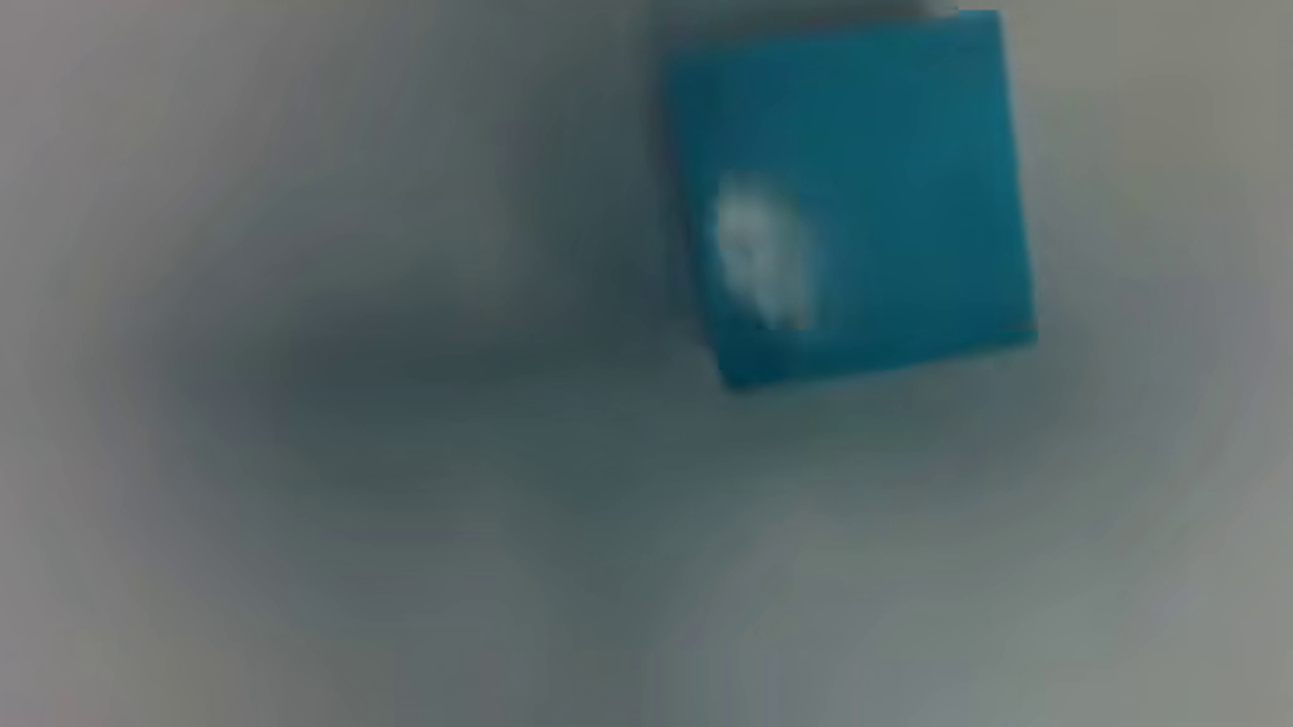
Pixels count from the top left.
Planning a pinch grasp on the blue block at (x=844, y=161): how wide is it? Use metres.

0.042 metres, roughly.

